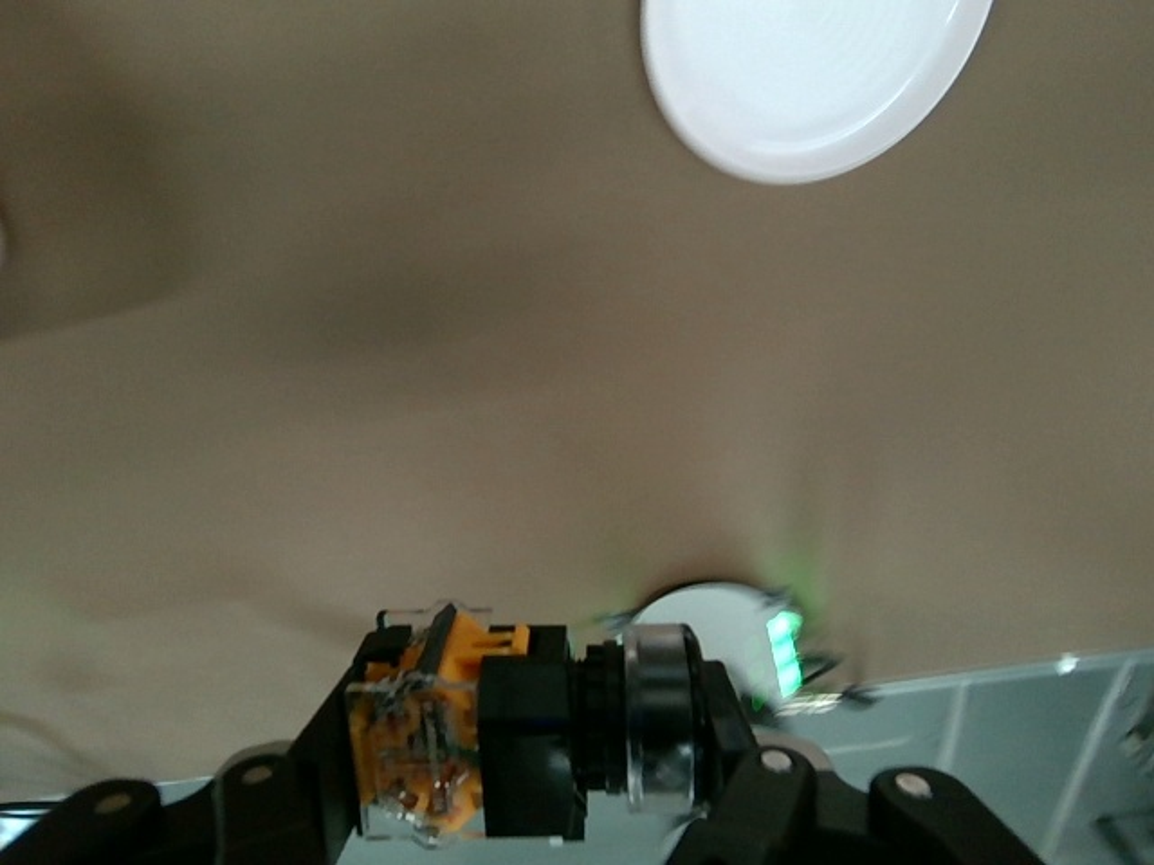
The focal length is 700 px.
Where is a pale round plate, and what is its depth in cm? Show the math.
Location: (783, 91)
Edge pixels: (653, 91), (945, 91)
Apparent size = 945 − 653 = 292 px
Actual size ≈ 16.8 cm
Depth = focal length × actual size / apparent size = 700 × 16.8 / 292 = 40.3 cm
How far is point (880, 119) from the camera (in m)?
0.41
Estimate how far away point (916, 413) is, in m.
0.56
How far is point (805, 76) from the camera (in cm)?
40.3
